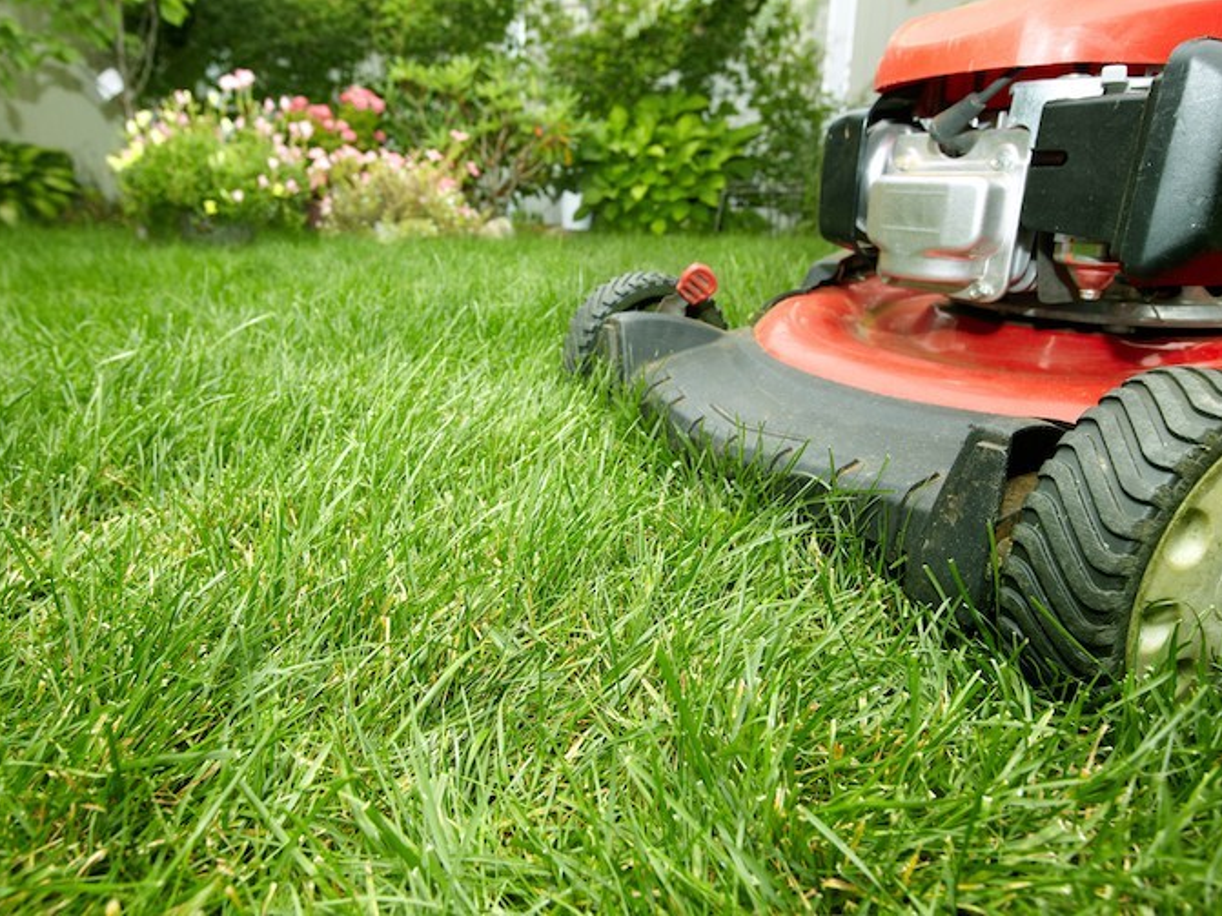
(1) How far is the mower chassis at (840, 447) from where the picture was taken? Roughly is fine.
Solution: about 40 inches
